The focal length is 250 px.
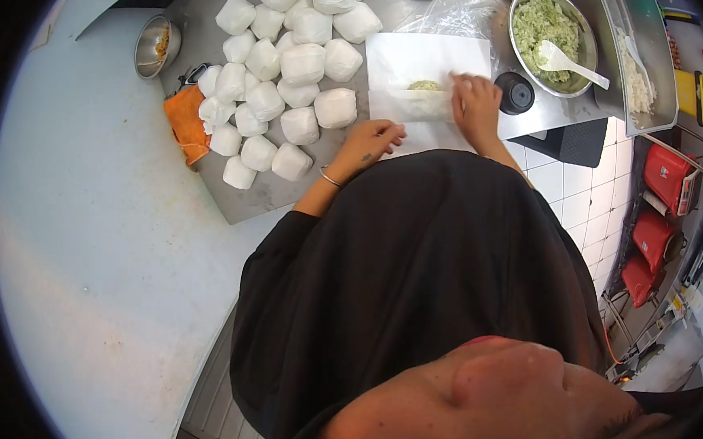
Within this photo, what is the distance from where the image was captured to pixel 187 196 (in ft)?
1.809

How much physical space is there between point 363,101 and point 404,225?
14.03 inches

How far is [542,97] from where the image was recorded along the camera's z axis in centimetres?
37.6

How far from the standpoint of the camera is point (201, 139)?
50.6cm

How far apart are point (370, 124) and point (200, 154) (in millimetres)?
477

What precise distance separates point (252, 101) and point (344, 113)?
183mm

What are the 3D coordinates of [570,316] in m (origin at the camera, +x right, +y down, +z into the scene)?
(0.179, 0.084, 0.133)

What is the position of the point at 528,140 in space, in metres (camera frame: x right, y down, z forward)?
(0.748, -0.337, 0.819)

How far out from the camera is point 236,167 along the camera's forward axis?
0.539 meters

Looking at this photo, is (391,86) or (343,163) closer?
(343,163)

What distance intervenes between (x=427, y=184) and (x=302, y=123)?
0.330m

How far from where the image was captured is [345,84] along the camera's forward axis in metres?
0.447

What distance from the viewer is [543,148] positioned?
31.37 inches

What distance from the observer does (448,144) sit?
18.69 inches

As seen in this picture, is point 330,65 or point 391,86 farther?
point 391,86

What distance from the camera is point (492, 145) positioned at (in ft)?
1.193

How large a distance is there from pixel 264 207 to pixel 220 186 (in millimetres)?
153

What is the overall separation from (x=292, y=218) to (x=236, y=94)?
28.3cm

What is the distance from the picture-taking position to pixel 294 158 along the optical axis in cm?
50.0

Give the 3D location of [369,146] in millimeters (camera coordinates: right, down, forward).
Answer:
(27, -111, 369)
